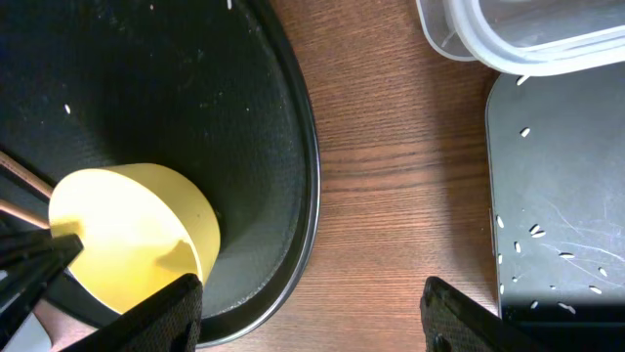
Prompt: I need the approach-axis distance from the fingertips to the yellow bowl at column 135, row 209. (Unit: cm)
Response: Roughly 13.6cm.

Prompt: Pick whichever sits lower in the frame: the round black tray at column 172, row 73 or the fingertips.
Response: The fingertips.

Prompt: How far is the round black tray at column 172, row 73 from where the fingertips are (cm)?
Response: Roughly 17.2cm.

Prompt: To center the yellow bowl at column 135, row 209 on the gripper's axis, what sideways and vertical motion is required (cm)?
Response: 13.4cm left; 5.3cm down.

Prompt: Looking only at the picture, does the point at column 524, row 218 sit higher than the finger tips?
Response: Yes.

